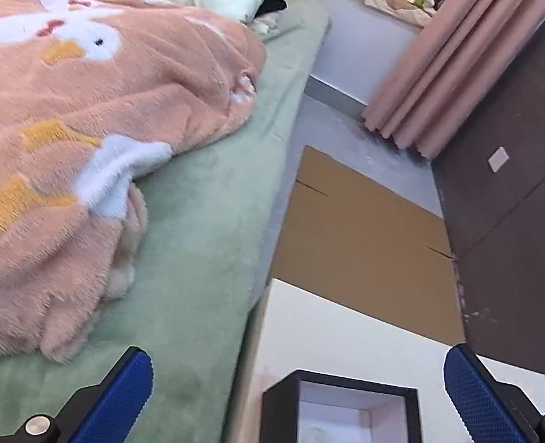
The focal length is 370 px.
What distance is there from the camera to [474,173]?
1.38 metres

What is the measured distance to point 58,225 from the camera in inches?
8.23

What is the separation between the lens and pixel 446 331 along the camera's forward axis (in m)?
1.03

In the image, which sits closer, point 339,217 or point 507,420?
point 507,420

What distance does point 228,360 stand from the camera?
0.891 feet

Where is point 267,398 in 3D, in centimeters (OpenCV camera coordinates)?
(-0.5, 12.6, 24.0)

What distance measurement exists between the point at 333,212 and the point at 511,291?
0.64m

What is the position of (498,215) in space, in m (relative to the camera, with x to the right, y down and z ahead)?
(0.808, -0.033, 1.132)

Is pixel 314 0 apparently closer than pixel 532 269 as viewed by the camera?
No

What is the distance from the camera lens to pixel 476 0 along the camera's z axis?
1103 mm

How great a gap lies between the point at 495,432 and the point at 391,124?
1661 mm

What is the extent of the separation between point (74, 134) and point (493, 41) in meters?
1.65

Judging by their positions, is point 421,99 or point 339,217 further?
point 421,99

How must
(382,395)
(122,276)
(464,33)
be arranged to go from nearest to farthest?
(382,395), (122,276), (464,33)

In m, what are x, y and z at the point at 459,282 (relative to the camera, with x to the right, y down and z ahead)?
(0.682, 0.215, 1.198)

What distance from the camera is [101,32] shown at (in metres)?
0.33

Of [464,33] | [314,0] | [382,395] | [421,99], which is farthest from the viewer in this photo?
[421,99]

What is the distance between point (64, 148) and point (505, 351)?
3.655ft

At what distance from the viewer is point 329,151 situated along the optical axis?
143.3 centimetres

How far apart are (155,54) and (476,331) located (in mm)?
1150

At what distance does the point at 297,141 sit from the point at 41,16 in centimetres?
114.2

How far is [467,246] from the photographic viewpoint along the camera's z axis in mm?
1247

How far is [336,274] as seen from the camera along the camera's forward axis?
101.5 centimetres
